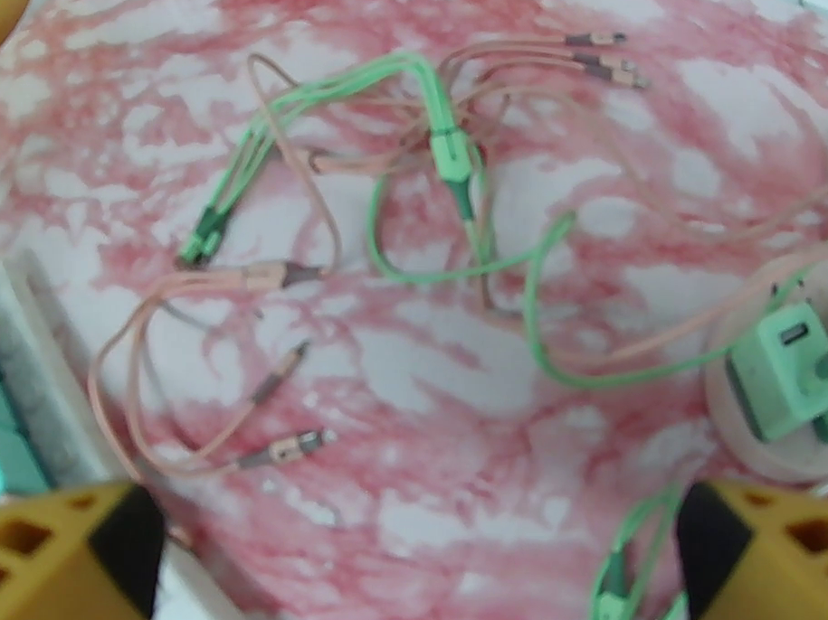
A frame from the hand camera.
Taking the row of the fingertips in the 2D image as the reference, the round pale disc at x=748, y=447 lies above it.
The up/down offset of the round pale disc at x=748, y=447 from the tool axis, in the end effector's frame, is 8.6 cm down.
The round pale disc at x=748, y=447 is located 17.9 cm from the end effector's fingertips.
